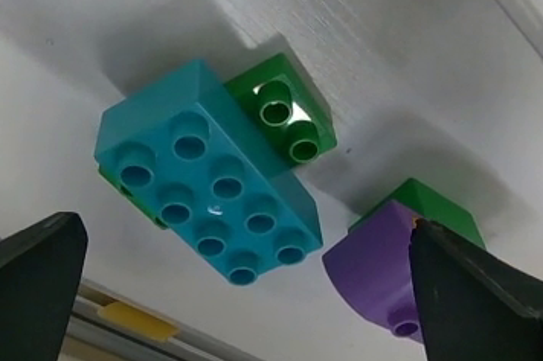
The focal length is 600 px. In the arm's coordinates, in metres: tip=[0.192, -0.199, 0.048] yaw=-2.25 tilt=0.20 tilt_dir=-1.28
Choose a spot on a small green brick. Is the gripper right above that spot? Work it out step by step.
Small green brick: at (270, 92)
Going straight down, the gripper lands at: (238, 204)
Error right in the image ~ 0.010 m
Error up in the image ~ 0.021 m
Image right, in the arm's axes = (cos(yaw), sin(yaw)) = (cos(-2.25), sin(-2.25)) = (-0.628, -0.778)
Image up, in the arm's axes = (-sin(yaw), cos(yaw)) = (0.778, -0.628)
Move = error right * image right + error up * image up = 0.010 * (-0.628, -0.778) + 0.021 * (0.778, -0.628) = (0.010, -0.021) m
New position = tip + move = (0.192, -0.199) + (0.010, -0.021) = (0.202, -0.220) m
Distance to move = sqrt(0.010**2 + (-0.021)**2) = 0.023 m
Lined up (within 0.02 m)? 0.023 >= 0.02, so no
